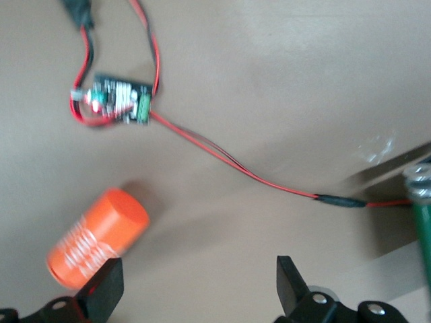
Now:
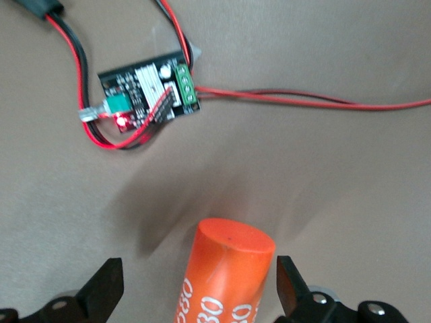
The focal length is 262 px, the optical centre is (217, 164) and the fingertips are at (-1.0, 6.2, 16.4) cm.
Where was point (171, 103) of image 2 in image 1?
[129, 114]
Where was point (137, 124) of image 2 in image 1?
[104, 115]
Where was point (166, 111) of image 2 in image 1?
[124, 117]
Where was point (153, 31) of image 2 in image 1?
[141, 63]
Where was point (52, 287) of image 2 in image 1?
out of view
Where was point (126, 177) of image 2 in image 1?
[83, 142]
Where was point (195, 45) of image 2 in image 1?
[163, 83]
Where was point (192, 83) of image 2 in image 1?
[148, 108]
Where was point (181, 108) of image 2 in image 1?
[136, 120]
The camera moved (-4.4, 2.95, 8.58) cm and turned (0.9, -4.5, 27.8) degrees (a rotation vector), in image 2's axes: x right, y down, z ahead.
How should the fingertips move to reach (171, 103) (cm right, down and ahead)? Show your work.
In image 1: (129, 114)
Lens distortion: small
With the camera's turn undone = (129, 114) rotated by (-0.9, 4.5, -27.8) degrees = (139, 160)
Shift in y = 160 - 103 = 57 px
Pixels from centre = 160 - 164 = -4 px
Depth = (focal length × move down - pixels from centre × move ahead) / shift = (262 × 2.95 - (-4) × 8.58) / 57 = (772.9 - (-34.32)) / 57 = 807.22 / 57 = 14.2 cm
Right of the camera = (x - centre x) × depth / focal length = (171 - 217) × 14.2 / 262 = -2.5 cm
Down from the camera = (y - centre y) × depth / focal length = (103 - 164) × 14.2 / 262 = -3.3 cm
From the fingertips = (right, down, depth) - fingertips = (-2.5, -3.3, 14.2) - (-1.0, 6.2, 16.4) = (-1.5, -9.5, -2.2) cm
Between the fingers? no
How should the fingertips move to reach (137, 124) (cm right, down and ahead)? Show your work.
In image 1: (104, 115)
Lens distortion: small
With the camera's turn undone = (104, 115) rotated by (-0.9, 4.5, -27.8) degrees = (119, 172)
Shift in y = 172 - 124 = 48 px
Pixels from centre = 172 - 164 = 8 px
Depth = (focal length × move down - pixels from centre × move ahead) / shift = (262 × 2.95 - 8 × 8.58) / 48 = (772.9 - 68.64) / 48 = 704.26 / 48 = 14.7 cm
Right of the camera = (x - centre x) × depth / focal length = (137 - 217) × 14.7 / 262 = -4.5 cm
Down from the camera = (y - centre y) × depth / focal length = (124 - 164) × 14.7 / 262 = -2.2 cm
From the fingertips = (right, down, depth) - fingertips = (-4.5, -2.2, 14.7) - (-1.0, 6.2, 16.4) = (-3.5, -8.4, -1.7) cm
Between the fingers? no
